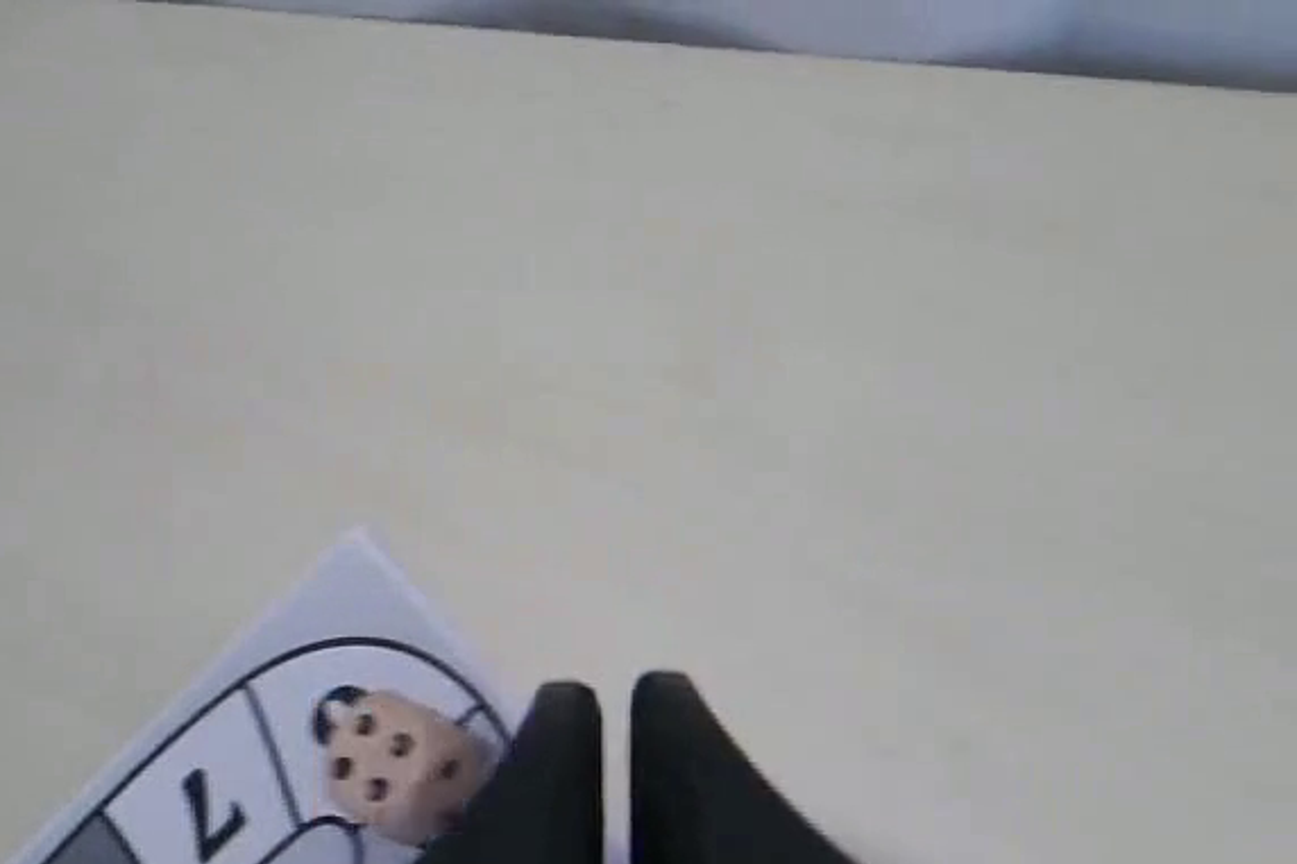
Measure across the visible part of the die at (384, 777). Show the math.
Real span ≈ 2.9 cm
Edges: (361, 820), (423, 709)
Span in pixels = √((423 − 361)² + (820 − 709)²) = 127 px
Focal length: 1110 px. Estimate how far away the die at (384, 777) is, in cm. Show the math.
Depth = focal length × real span ÷ span in pixels = 1110 × 2.9 ÷ 127 = 25.3 cm
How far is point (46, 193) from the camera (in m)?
0.430
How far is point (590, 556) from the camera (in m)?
0.302
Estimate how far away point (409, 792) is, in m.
0.262
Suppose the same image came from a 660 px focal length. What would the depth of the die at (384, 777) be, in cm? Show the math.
Depth = focal length × real span ÷ span in pixels = 660 × 2.9 ÷ 127 = 15.1 cm
